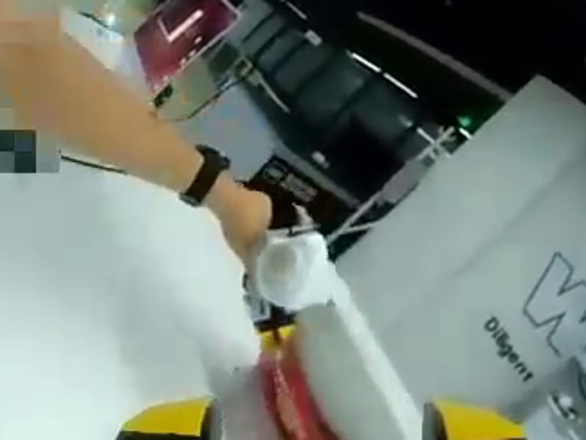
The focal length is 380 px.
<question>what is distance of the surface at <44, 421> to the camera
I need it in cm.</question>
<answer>I'd say 27.0 cm.</answer>
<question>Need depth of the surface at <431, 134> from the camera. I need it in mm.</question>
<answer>It's 3568 mm away.</answer>
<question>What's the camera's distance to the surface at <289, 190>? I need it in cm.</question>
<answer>It's 256.4 cm away.</answer>
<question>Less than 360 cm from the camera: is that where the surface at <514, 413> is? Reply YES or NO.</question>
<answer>YES</answer>
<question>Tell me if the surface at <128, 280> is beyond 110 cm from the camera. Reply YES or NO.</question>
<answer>NO</answer>
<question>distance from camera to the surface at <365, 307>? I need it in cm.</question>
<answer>Around 275.9 cm.</answer>
